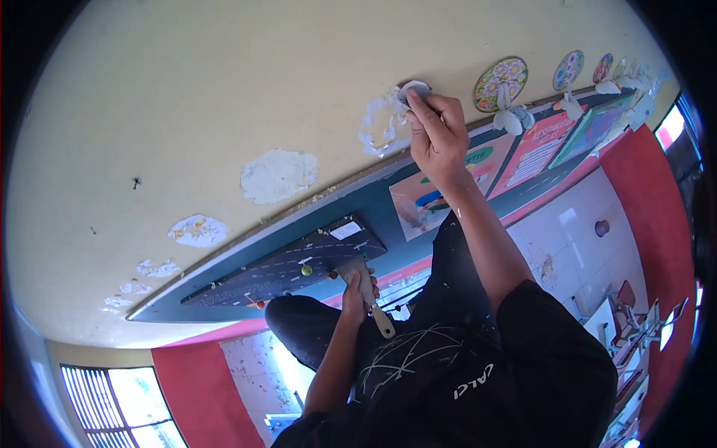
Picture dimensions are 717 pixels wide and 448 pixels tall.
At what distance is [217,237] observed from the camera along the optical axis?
0.34 meters

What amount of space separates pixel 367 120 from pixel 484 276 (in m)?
0.29

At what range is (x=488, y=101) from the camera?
0.882ft

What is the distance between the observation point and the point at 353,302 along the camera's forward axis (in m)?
0.50

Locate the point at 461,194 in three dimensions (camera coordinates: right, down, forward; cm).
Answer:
(14.1, -4.9, 28.8)

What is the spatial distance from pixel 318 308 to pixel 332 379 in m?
0.28

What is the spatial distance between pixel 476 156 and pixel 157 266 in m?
0.69

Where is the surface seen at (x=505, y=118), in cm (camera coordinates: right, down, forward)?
(22.0, -16.6, 26.1)

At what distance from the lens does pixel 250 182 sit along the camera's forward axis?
0.27 meters

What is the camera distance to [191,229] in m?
0.29

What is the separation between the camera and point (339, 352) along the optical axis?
440 millimetres

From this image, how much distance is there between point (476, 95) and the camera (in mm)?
251

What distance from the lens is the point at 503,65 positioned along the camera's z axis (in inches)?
7.83

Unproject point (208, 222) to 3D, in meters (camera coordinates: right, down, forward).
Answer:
(-0.228, -0.011, 0.296)

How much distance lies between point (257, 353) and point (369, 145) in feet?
10.79

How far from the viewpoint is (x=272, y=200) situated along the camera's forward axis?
0.33m
